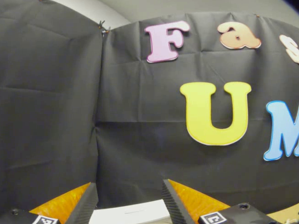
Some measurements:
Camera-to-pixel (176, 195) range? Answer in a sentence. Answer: From the viewpoint of this photo, pixel (176, 195) is 104 mm away.
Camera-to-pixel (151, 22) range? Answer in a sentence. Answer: From the viewpoint of this photo, pixel (151, 22) is 886 mm away.
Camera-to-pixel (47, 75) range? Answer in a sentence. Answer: From the viewpoint of this photo, pixel (47, 75) is 588 mm away.
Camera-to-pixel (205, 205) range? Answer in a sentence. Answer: From the viewpoint of this photo, pixel (205, 205) is 84 mm away.
